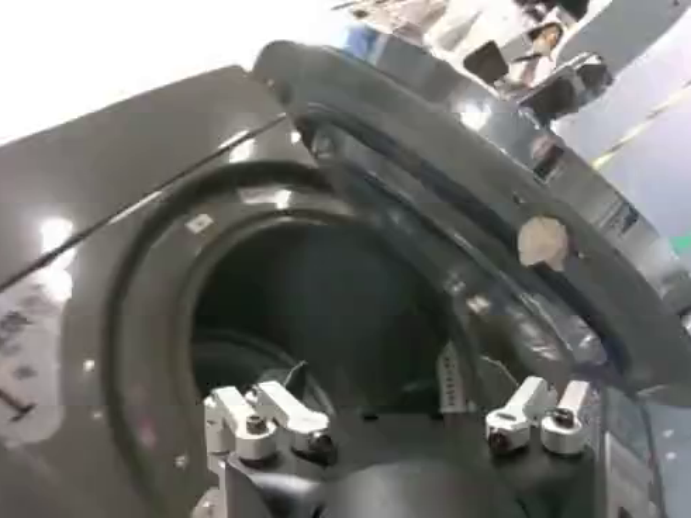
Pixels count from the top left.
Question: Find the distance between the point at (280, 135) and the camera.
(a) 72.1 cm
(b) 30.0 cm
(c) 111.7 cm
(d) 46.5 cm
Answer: a

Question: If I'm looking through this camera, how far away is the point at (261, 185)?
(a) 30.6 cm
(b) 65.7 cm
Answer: b

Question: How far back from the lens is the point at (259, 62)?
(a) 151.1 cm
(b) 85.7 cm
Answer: b

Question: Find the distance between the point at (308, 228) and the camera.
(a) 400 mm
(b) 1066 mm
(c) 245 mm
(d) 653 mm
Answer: d

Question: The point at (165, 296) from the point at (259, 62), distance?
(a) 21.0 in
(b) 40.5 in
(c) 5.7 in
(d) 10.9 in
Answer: a

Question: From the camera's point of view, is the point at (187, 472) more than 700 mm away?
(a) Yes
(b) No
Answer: b

